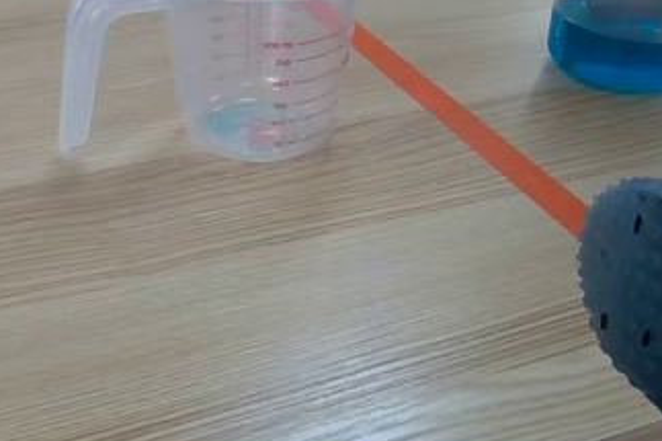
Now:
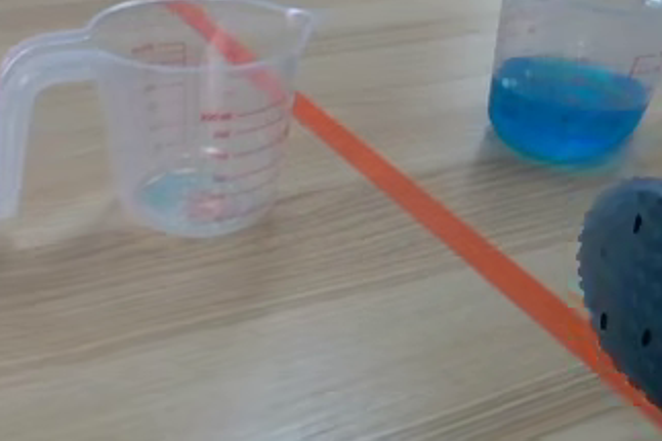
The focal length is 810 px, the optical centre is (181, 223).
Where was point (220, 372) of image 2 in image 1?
[279, 283]
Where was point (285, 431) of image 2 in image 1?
[340, 336]
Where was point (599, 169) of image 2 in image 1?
[659, 100]
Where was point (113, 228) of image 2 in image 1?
[179, 153]
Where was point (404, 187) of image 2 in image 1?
[461, 116]
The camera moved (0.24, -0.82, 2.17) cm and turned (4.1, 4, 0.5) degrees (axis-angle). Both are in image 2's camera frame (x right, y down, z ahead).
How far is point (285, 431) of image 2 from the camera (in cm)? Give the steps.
Match in image 1: (340, 336)
Lens distortion: small
Corrected for the turn = (340, 336) rotated by (-4.1, -4, -0.5) degrees = (285, 393)
Parallax in y = 393 - 431 = -38 px
Pixels from centre = 393 - 223 = 170 px
Depth = (focal length · move down - pixels from centre · move ahead) / parallax = (810 · (-0.82) - 170 · 2.17) / (-38) = (-664.2 - 368.9) / (-38) = -1033.1 / (-38) = 27.2 cm
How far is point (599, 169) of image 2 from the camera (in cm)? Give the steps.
Match in image 1: (659, 100)
Lens distortion: too large to triangulate
Depth ≈ 41.9 cm
